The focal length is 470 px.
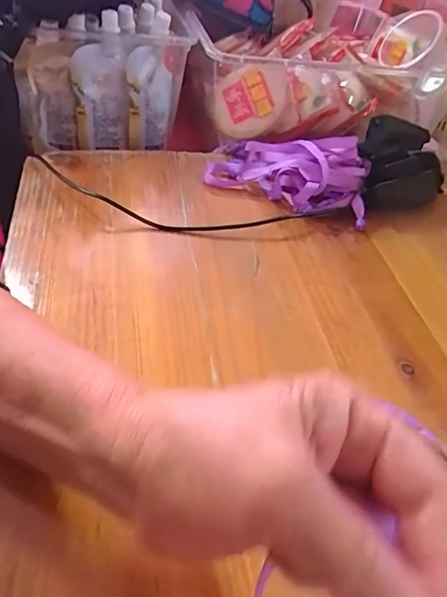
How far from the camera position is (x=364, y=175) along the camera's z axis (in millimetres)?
449

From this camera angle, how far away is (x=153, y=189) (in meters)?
0.44

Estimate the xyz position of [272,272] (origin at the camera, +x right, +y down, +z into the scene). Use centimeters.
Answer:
(3.9, -2.1, 37.2)

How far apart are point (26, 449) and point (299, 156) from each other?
34.5cm

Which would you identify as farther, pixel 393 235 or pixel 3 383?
pixel 393 235

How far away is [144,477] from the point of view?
5.74 inches

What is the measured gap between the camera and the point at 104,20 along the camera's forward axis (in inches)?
18.30

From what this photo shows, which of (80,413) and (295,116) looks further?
(295,116)

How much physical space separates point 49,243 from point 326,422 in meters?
0.29

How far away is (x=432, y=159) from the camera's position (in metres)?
0.47

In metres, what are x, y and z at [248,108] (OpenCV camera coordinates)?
(0.027, -0.210, 0.517)

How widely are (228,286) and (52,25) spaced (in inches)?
11.93

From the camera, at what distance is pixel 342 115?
52.6 cm

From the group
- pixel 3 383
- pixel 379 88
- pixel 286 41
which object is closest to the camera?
pixel 3 383

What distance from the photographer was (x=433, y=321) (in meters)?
0.36

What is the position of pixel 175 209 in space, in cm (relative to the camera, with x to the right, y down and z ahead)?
(-4.2, -7.9, 41.4)

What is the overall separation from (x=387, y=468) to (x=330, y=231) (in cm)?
30.3

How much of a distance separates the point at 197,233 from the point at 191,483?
27.8 centimetres

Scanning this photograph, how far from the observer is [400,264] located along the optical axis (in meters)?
0.41

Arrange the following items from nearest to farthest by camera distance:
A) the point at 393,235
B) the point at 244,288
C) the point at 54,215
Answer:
1. the point at 244,288
2. the point at 54,215
3. the point at 393,235

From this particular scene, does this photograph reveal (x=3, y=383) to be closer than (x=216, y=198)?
Yes

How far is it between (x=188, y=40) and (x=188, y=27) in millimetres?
49

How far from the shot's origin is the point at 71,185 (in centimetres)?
41.0
